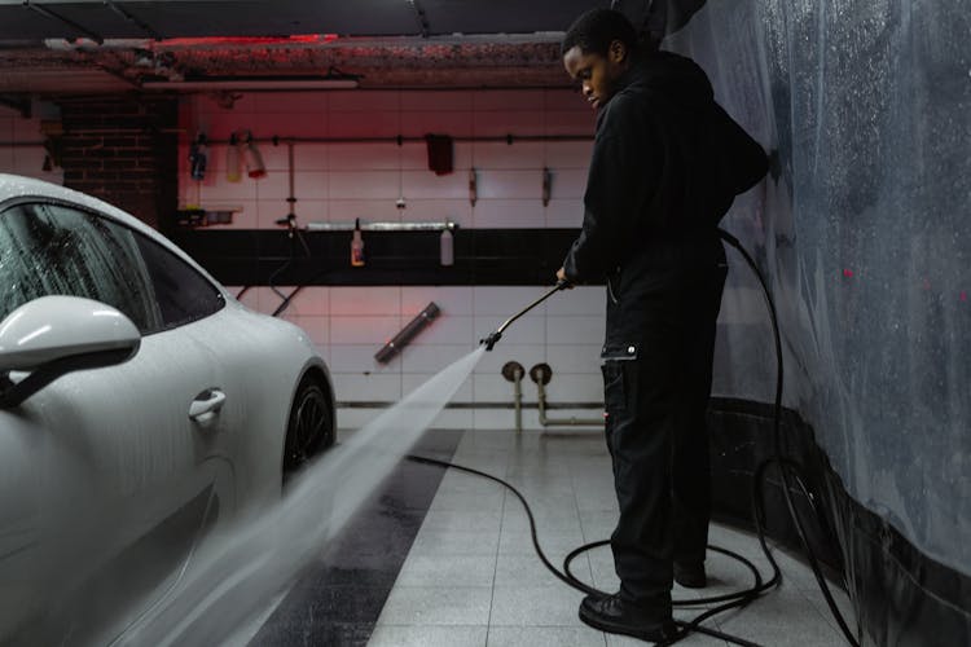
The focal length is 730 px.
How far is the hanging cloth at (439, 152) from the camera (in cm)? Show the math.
Edge pixels: (439, 134), (439, 175)
True size ≈ 32.5 cm
Size in pixels = 175 − 134 = 41 px
Distance from the camera = focal length × true size / size in pixels = 730 × 32.5 / 41 = 578.7 cm
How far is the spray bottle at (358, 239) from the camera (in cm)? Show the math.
Edge pixels: (357, 217), (357, 267)
True size ≈ 38.6 cm
Size in pixels = 267 − 217 = 50 px
Distance from the camera = focal length × true size / size in pixels = 730 × 38.6 / 50 = 563.6 cm
